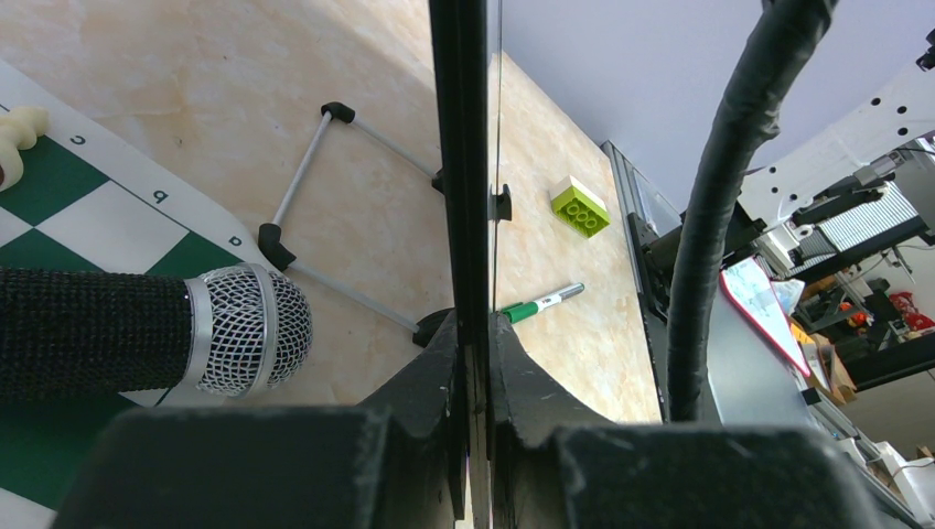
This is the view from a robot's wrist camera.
In image terms, is the microphone seen at <165, 331> left of the end effector? Yes.
